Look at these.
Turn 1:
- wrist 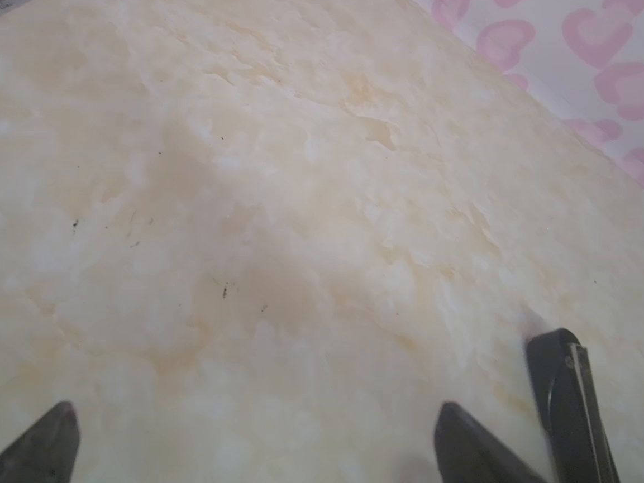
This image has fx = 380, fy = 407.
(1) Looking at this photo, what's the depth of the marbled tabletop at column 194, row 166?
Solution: 24.5 centimeters
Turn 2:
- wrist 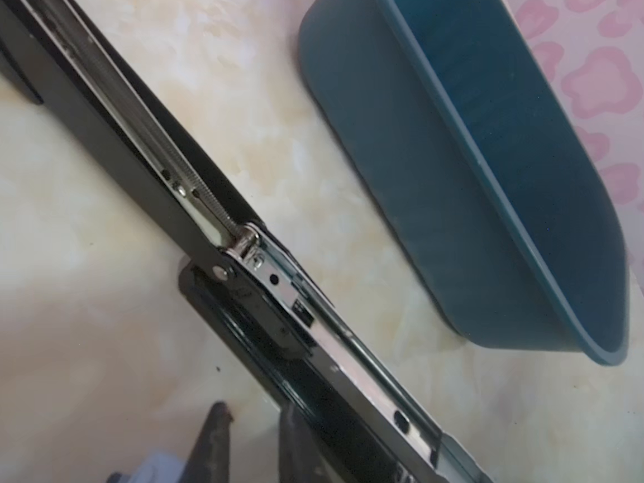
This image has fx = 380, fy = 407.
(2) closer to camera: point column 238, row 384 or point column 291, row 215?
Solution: point column 238, row 384
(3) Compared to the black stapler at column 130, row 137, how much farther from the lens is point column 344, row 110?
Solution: 9.4 centimeters
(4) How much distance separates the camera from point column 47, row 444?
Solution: 9.5 centimeters
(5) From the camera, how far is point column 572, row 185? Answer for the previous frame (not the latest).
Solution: 45.9 centimeters
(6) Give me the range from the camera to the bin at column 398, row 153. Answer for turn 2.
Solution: 19.4 centimeters
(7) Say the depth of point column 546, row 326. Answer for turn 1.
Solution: 35.3 centimeters
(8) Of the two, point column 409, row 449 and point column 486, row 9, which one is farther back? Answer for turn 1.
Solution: point column 486, row 9
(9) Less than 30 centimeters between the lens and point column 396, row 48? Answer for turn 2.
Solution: yes
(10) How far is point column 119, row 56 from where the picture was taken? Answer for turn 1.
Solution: 24.5 centimeters
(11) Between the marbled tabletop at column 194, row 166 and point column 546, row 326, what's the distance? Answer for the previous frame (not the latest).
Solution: 30.9 centimeters
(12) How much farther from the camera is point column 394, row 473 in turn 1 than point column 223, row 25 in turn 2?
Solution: 6.1 centimeters
